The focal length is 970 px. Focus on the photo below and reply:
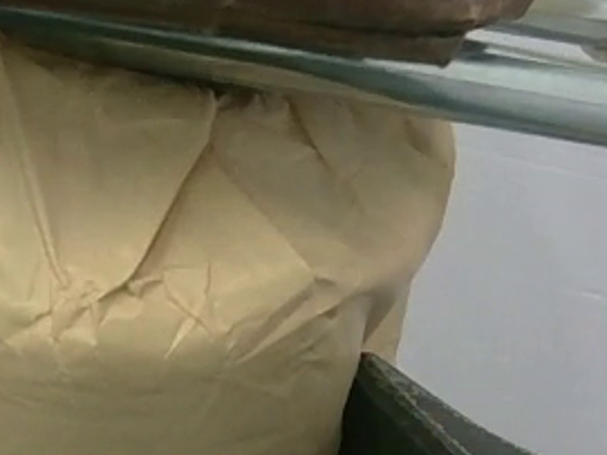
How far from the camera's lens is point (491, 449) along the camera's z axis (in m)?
0.108

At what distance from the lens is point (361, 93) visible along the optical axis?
11.3 cm

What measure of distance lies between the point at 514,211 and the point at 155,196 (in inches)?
16.52

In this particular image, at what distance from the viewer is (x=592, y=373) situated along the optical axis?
1.782 feet

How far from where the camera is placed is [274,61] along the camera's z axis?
107 millimetres

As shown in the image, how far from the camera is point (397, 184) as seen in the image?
125mm

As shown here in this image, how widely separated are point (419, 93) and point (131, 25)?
0.034 meters

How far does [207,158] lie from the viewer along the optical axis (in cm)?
11.1

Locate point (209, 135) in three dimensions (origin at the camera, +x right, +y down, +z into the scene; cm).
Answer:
(-1.1, -1.0, 11.1)

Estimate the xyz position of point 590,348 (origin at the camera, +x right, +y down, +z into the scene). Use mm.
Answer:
(145, 64, 538)

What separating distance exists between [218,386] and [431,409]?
30 millimetres

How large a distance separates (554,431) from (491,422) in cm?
3.3

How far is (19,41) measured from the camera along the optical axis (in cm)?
10.6

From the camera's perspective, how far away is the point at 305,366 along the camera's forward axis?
113mm

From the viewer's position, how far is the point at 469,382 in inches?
21.52

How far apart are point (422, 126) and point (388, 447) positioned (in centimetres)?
4.1

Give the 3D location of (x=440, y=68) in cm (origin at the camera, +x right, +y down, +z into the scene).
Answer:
(1.5, -1.8, 11.5)

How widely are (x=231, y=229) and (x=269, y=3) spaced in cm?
2.9
